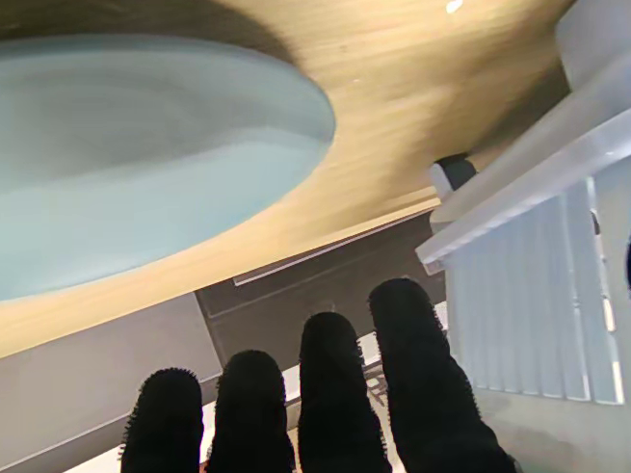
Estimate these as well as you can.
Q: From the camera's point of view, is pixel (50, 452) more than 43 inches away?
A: No
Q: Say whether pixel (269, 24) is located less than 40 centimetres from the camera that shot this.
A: Yes
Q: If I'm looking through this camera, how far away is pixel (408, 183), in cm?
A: ~41.0 centimetres
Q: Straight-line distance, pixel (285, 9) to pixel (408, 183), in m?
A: ~0.270 metres
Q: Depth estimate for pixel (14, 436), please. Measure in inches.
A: ~19.9 inches
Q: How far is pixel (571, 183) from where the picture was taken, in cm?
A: ~21.1 centimetres
